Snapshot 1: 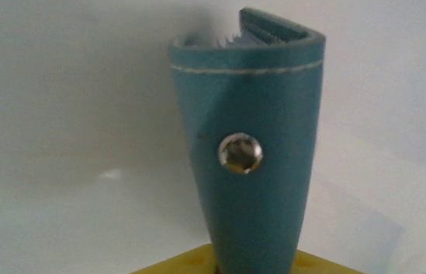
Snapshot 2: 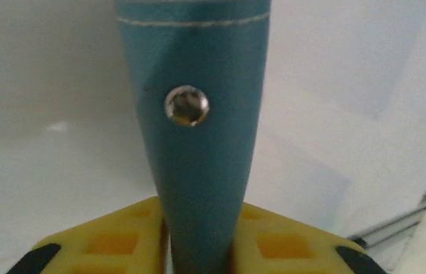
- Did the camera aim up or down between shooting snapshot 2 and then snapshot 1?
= up
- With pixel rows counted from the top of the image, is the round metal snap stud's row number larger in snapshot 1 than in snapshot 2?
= yes
